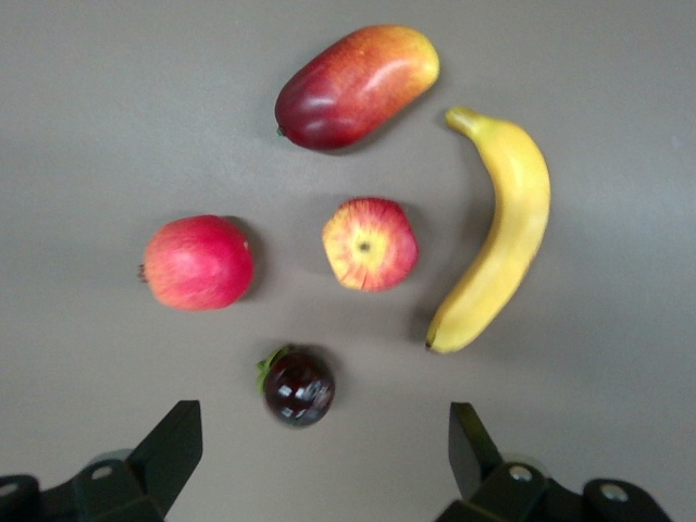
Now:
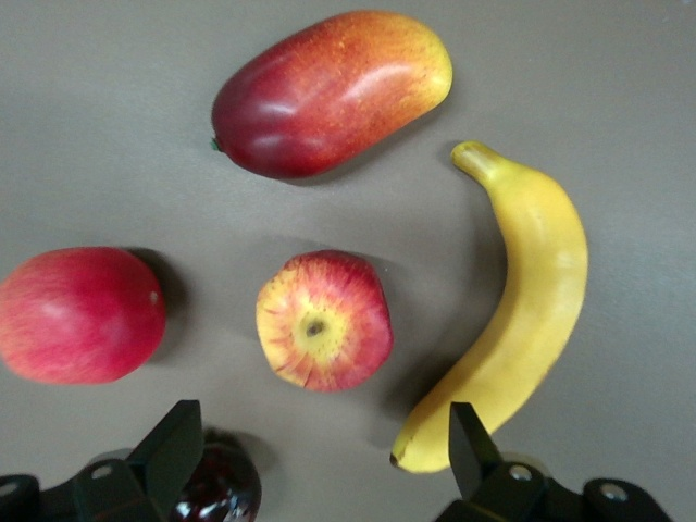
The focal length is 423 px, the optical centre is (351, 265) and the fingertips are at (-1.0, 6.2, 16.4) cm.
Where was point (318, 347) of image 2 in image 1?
[369, 258]
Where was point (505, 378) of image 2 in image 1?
[501, 273]
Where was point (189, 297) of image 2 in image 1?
[266, 247]
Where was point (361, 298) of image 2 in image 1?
[394, 222]
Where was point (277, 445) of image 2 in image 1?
[342, 348]
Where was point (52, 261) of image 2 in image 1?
[181, 224]
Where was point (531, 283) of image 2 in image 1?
[510, 203]
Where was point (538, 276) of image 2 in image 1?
[515, 199]
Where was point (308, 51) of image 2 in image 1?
[340, 60]
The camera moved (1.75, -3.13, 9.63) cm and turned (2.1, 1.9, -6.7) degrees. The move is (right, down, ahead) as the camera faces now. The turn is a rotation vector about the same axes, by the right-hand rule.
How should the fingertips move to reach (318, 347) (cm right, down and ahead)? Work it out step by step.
Match in image 1: (369, 258)
Lens distortion: small
With the camera's turn undone = (369, 258) rotated by (-2.1, -1.9, 6.7) degrees = (355, 275)
Shift in y = 275 - 347 = -72 px
Pixels from centre = 275 - 265 = 10 px
Depth = (focal length * move down - pixels from centre * move ahead) / shift = (423 * (-3.13) - 10 * 9.63) / (-72) = (-1323.99 - 96.3) / (-72) = -1420.29 / (-72) = 19.7 cm
Right of the camera = (x - centre x) * depth / focal length = (318 - 351) * 19.7 / 423 = -1.5 cm
Down from the camera = (y - centre y) * depth / focal length = (347 - 265) * 19.7 / 423 = 3.8 cm
From the fingertips = (right, down, depth) - fingertips = (-1.5, 3.8, 19.7) - (-1.0, 6.2, 16.4) = (-0.5, -2.4, 3.3) cm
Between the fingers? no
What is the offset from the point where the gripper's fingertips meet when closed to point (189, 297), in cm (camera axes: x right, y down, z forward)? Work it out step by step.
Match in image 1: (266, 247)
Lens distortion: small
With the camera's turn undone = (266, 247) rotated by (-2.1, -1.9, 6.7) degrees = (253, 252)
Shift in x = 253 - 189 = 64 px
Pixels from centre = 253 - 351 = -98 px
Depth = (focal length * move right - pixels from centre * move ahead) / shift = (423 * 1.75 - (-98) * 9.63) / 64 = (740.25 - (-943.74)) / 64 = 1683.99 / 64 = 26.3 cm
Right of the camera = (x - centre x) * depth / focal length = (189 - 351) * 26.3 / 423 = -10.1 cm
Down from the camera = (y - centre y) * depth / focal length = (297 - 265) * 26.3 / 423 = 2.0 cm
From the fingertips = (right, down, depth) - fingertips = (-10.1, 2.0, 26.3) - (-1.0, 6.2, 16.4) = (-9.1, -4.2, 9.9) cm
Between the fingers? no
